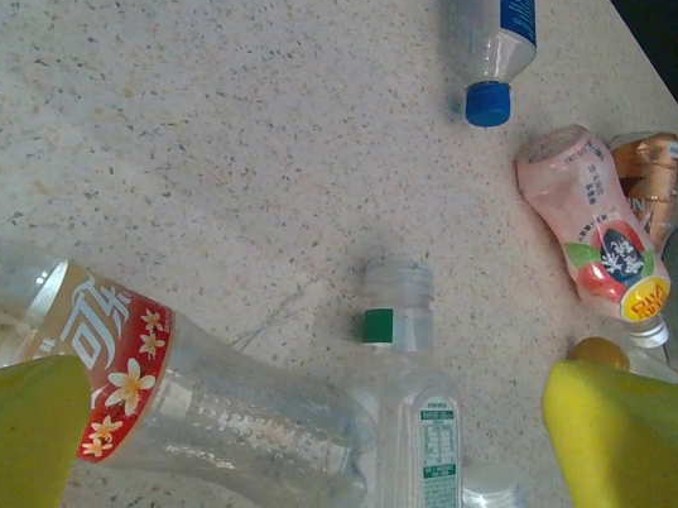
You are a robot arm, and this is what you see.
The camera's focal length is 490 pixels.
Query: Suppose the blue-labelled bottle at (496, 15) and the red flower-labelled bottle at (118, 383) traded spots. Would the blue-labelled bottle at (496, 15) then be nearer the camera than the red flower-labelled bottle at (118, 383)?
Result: yes
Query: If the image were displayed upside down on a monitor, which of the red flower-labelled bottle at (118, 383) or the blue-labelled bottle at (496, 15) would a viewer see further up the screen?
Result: the red flower-labelled bottle
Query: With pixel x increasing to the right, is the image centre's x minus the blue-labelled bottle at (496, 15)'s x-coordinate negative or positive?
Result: negative
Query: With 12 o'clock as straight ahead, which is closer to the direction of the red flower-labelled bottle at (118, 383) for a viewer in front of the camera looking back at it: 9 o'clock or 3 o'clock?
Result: 3 o'clock
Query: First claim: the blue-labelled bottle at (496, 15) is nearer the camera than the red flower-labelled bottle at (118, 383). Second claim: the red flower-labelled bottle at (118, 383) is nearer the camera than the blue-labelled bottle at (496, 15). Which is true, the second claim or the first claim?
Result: the second claim
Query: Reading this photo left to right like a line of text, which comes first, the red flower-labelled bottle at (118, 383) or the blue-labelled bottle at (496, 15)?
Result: the red flower-labelled bottle
